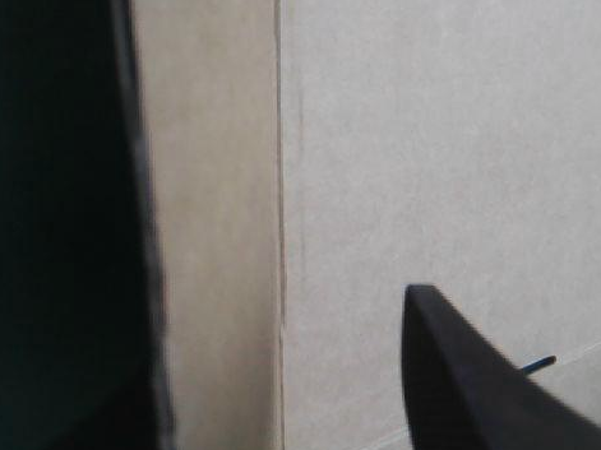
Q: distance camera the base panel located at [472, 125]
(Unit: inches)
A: 8.1 inches
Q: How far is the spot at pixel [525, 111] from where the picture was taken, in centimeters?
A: 21.7 centimeters
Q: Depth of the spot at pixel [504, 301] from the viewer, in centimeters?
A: 23.8 centimeters
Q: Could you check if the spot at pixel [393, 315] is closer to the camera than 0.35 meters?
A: yes
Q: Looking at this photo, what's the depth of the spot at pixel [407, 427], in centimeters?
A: 22.7 centimeters
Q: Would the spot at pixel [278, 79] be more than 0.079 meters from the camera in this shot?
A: yes
